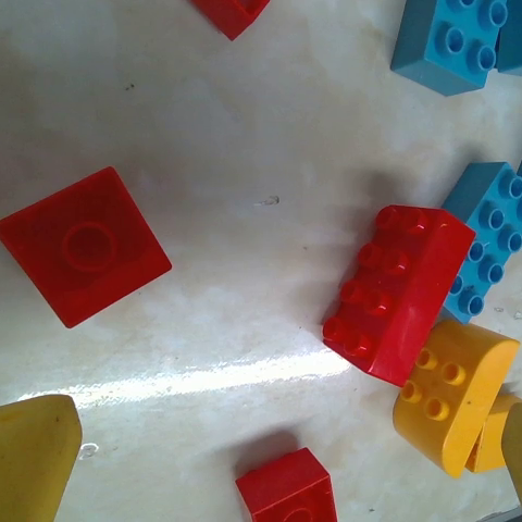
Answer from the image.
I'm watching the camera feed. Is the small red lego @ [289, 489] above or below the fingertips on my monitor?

The small red lego @ [289, 489] appears below the fingertips in the shot.

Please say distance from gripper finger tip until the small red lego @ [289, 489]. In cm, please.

About 7.7 cm straight-line.

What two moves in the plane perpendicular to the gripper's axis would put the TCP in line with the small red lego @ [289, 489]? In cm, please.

You'd move 0.1 cm left and 7.0 cm down.

